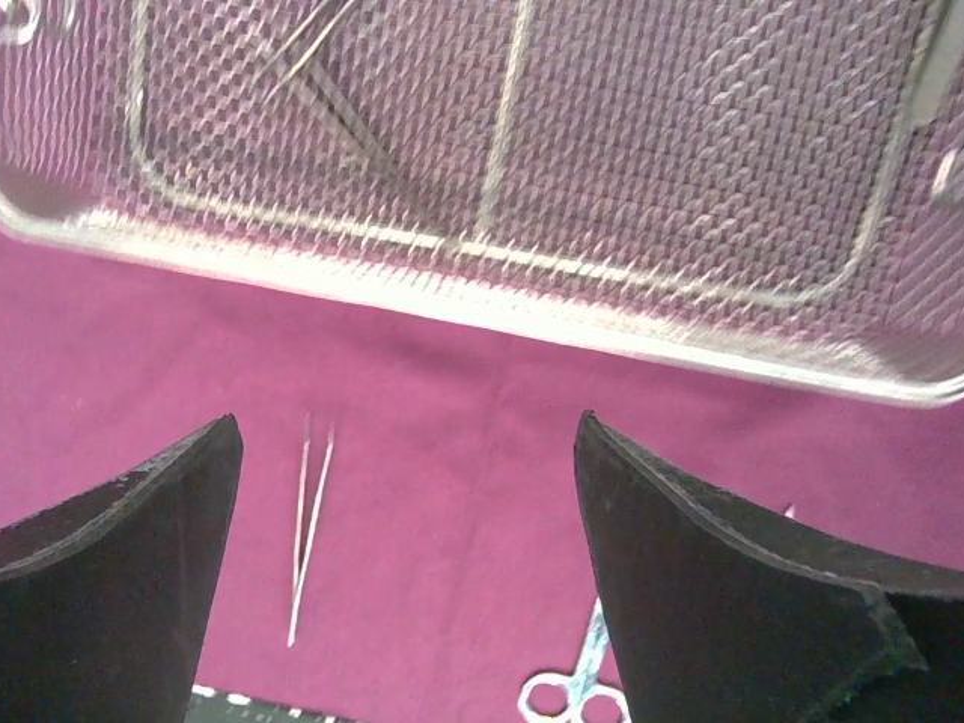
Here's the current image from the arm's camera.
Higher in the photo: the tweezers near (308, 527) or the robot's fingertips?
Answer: the robot's fingertips
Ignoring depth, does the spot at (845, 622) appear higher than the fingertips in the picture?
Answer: no
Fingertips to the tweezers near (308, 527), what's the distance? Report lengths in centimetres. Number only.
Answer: 17.9
